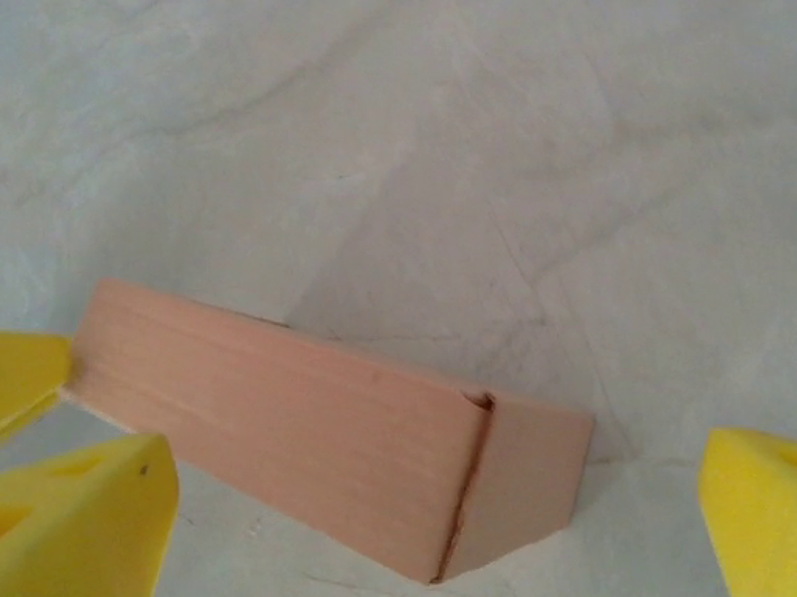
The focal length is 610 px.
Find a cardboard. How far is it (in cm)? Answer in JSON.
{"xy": [435, 473], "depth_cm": 13.2}
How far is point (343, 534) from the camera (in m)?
0.14
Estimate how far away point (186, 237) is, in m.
0.35
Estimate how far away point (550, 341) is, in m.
0.23
